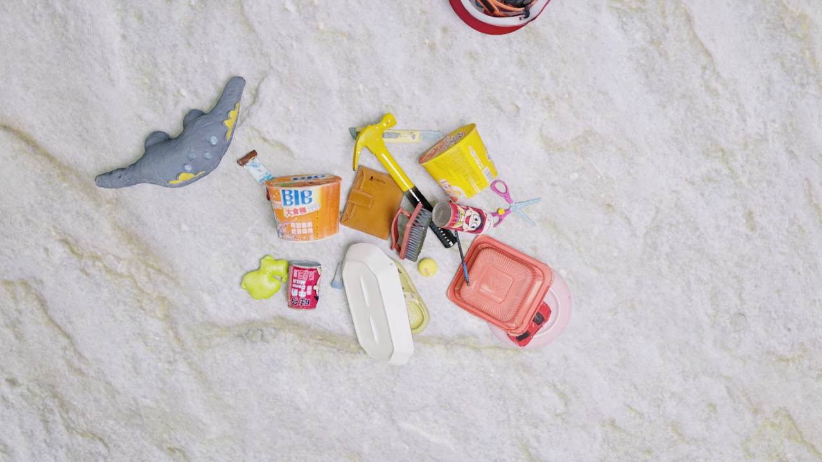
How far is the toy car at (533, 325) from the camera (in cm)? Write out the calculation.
Edges: (514, 343), (550, 308)
Actual span parallel to the image plane ~ 10.4 cm
Span in pixels = sqrt((550 - 514)**2 + (343 - 308)**2) = 50 px
Focal length ~ 590 px
Depth = focal length * actual span / span in pixels = 590 * 10.4 / 50 = 122.7 cm
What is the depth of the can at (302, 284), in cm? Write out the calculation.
Edges: (304, 260), (304, 309)
Actual span parallel to the image plane ~ 10.0 cm
Span in pixels = 309 - 260 = 49 px
Depth = focal length * actual span / span in pixels = 590 * 10.0 / 49 = 120.4 cm
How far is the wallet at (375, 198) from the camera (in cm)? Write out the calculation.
Edges: (383, 173), (362, 232)
Actual span parallel to the image plane ~ 12.9 cm
Span in pixels = sqrt((383 - 362)**2 + (232 - 173)**2) = 63 px
Depth = focal length * actual span / span in pixels = 590 * 12.9 / 63 = 120.8 cm
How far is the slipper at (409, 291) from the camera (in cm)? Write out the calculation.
Edges: (396, 260), (416, 334)
Actual span parallel to the image plane ~ 16.1 cm
Span in pixels = sqrt((416 - 396)**2 + (334 - 260)**2) = 77 px
Depth = focal length * actual span / span in pixels = 590 * 16.1 / 77 = 123.4 cm
